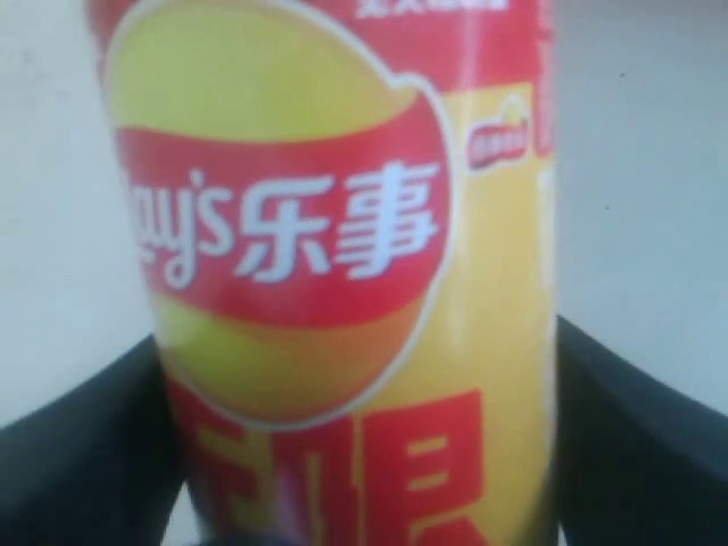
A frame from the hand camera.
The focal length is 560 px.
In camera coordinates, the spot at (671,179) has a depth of 212 millimetres.
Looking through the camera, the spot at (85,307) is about 193 millimetres away.
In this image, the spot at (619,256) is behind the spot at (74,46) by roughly 31 millimetres.
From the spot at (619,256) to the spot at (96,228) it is 189 millimetres.
